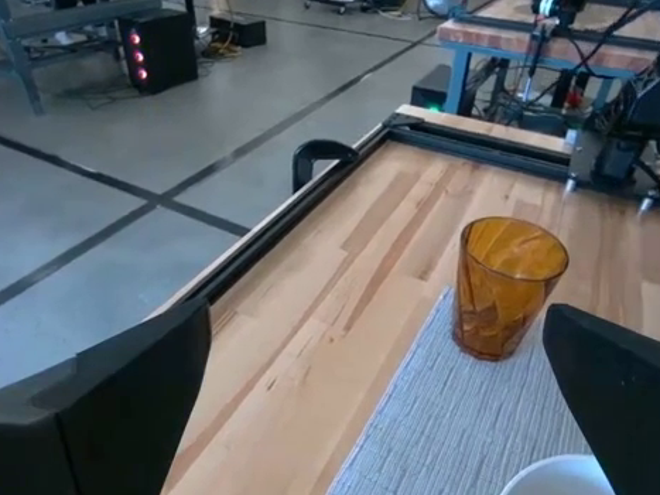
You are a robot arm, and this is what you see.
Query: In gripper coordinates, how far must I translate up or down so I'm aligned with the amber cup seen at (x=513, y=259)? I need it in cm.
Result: down by 10.6cm
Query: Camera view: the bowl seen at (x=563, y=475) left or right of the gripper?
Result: right
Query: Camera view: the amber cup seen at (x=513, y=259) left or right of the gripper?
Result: right
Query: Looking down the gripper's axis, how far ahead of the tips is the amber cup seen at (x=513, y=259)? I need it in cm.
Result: about 31.6cm
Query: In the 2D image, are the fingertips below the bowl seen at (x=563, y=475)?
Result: no
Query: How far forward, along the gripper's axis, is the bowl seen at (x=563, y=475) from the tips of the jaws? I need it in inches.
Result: about 5.2in
